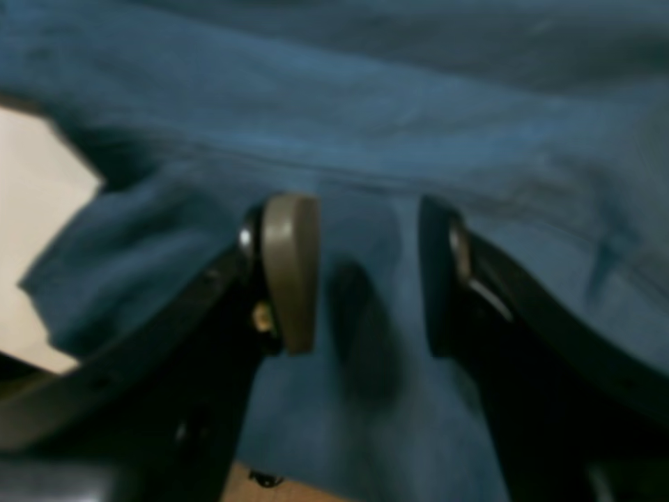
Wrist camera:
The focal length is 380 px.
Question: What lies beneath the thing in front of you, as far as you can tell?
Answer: It lies on a surface that is mostly hidden, with a brown patch showing at the bottom and a pale area at the left.

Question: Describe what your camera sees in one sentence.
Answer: A rumpled blue cloth fills most of the view, with two dark, blurry gripper fingers reaching in from the bottom and a pale patch at the left edge.

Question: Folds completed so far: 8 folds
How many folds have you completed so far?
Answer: I have completed 8 folds so far.

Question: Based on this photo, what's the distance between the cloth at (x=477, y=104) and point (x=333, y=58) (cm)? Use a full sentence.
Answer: The Euclidean distance from the cloth at (x=477, y=104) to point (x=333, y=58) measures 6.7 centimetres.

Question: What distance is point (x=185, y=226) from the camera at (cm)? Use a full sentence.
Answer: Point (x=185, y=226) is at a depth of 14.8 centimetres.

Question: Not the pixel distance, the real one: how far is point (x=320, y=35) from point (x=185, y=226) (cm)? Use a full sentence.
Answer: distance from point (x=320, y=35) to point (x=185, y=226) is roughly 10.3 centimetres

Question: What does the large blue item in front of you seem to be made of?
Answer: It seems to be made of soft woven or knitted fabric.

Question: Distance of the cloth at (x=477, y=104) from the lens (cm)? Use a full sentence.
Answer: The estimated depth of the cloth at (x=477, y=104) from the camera is 15.5 centimetres.

